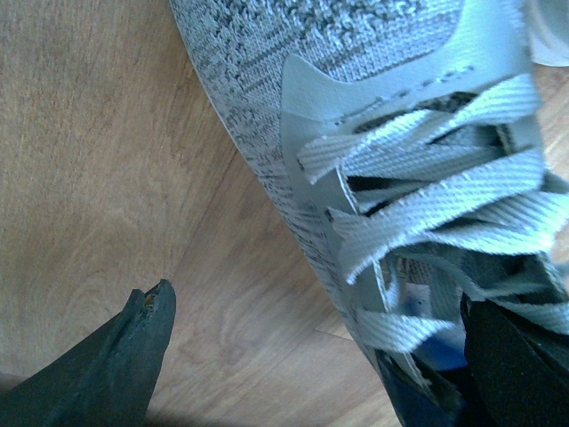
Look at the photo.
In the end effector's own frame, reaching the grey sneaker at (380, 116) takes a move of 1.0 centimetres right, 5.2 centimetres up and 0.5 centimetres back.
